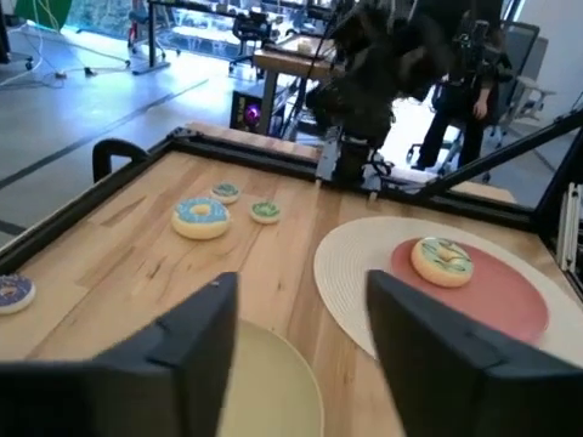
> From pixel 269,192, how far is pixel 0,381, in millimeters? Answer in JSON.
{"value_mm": 685}
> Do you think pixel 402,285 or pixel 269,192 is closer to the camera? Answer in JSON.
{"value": "pixel 402,285"}
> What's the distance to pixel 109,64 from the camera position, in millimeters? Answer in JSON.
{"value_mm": 4474}
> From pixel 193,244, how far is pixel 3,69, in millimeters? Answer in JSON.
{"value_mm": 4410}
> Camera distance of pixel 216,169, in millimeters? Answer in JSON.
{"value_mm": 759}
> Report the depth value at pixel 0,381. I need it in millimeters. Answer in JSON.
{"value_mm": 33}
